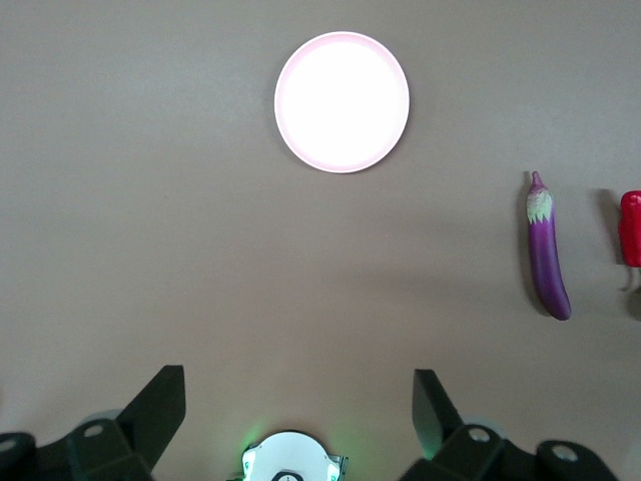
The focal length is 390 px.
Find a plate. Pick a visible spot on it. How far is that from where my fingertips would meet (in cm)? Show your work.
Where the fingertips would meet: pixel (299, 391), depth ~ 16.4 cm
Plate: pixel (342, 99), depth ~ 58.4 cm
Forward = object depth - fingertip depth = 58.4 - 16.4 = 42.0 cm
Right of the fingertips ~ 3.8 cm
Down from the fingertips ~ -28.1 cm
Distance = sqrt(forward**2 + right**2 + down**2) = sqrt(42.0**2 + 3.8**2 + (-28.1)**2) = 50.7 cm
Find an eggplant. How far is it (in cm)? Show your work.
Pixel: (544, 255)
Opposite edges: (532, 175), (555, 318)
Size in the image = sqrt((555 - 532)**2 + (318 - 175)**2) = 145 px
Physical size ~ 23.8 cm
Distance from the camera = focal length * physical size / size in the image = 390 * 23.8 / 145 = 64.0 cm
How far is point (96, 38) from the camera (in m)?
0.58
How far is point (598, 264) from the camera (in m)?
0.64
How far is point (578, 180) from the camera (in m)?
0.60
